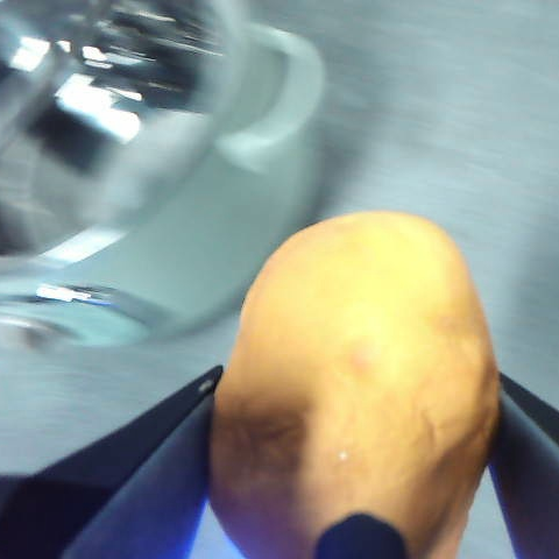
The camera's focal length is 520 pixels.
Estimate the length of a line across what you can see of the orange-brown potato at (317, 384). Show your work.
Physical span ≈ 5.4 cm
Endpoints: (219, 384), (497, 384)
Span in pixels = 497 - 219 = 278 px
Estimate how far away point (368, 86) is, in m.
0.404
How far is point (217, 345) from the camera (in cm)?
36.2
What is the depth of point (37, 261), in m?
0.246
